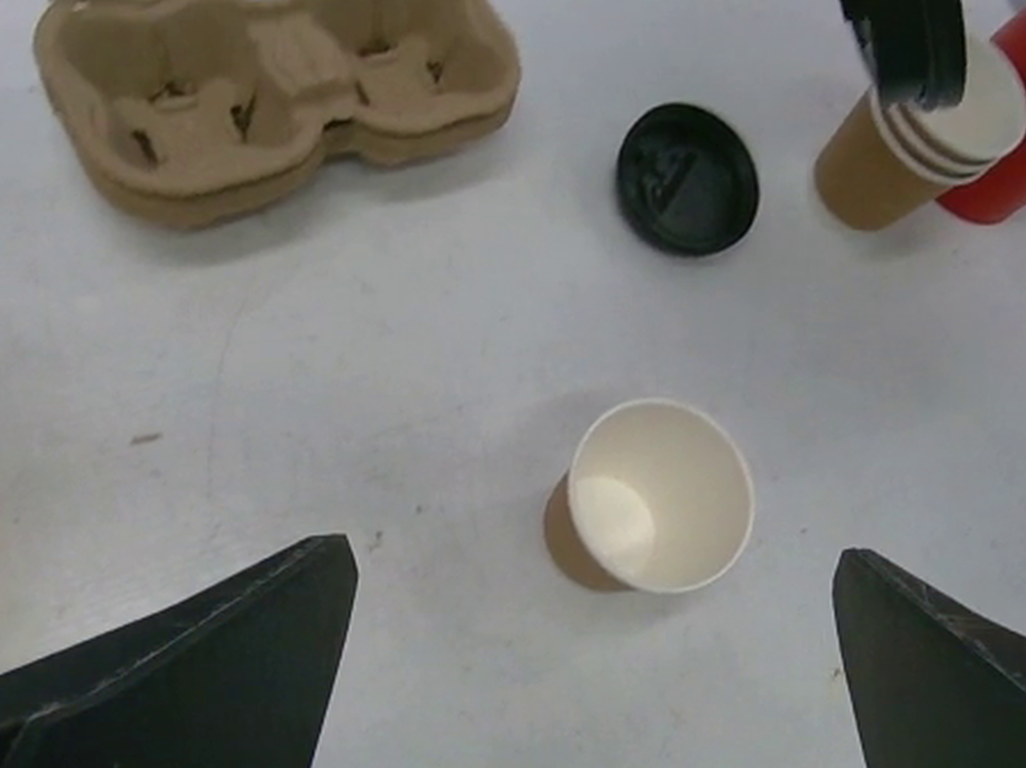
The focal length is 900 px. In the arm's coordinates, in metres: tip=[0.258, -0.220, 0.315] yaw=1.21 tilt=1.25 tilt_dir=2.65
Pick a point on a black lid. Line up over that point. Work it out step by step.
Black lid: at (687, 188)
Where the gripper would land: (371, 694)
Offset right in the picture ≈ 0.150 m
Offset up in the picture ≈ 0.299 m
Picture right, in the arm's axes = (cos(yaw), sin(yaw)) = (cos(1.21), sin(1.21)) = (0.353, 0.936)
Picture up, in the arm's axes = (-sin(yaw), cos(yaw)) = (-0.936, 0.353)
Move = offset right × picture right + offset up × picture up = 0.150 × (0.353, 0.936) + 0.299 × (-0.936, 0.353) = (-0.227, 0.246) m
Goal = tip + move = (0.258, -0.220) + (-0.227, 0.246) = (0.031, 0.026) m
Length of the move = √((-0.227)² + 0.246²) = 0.335 m
Lined up before moving (within 0.02 m)? 0.335 ≥ 0.02, so no
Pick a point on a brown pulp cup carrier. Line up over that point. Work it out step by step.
Brown pulp cup carrier: at (201, 96)
Where the gripper would land: (371, 694)
Offset right in the picture ≈ -0.114 m
Offset up in the picture ≈ 0.273 m
Picture right, in the arm's axes = (cos(yaw), sin(yaw)) = (cos(1.21), sin(1.21)) = (0.353, 0.936)
Picture up, in the arm's axes = (-sin(yaw), cos(yaw)) = (-0.936, 0.353)
Move = offset right × picture right + offset up × picture up = -0.114 × (0.353, 0.936) + 0.273 × (-0.936, 0.353) = (-0.296, -0.010) m
Goal = tip + move = (0.258, -0.220) + (-0.296, -0.010) = (-0.038, -0.230) m
Length of the move = √((-0.296)² + (-0.010)²) = 0.296 m
Lined up before moving (within 0.02 m)? 0.296 ≥ 0.02, so no
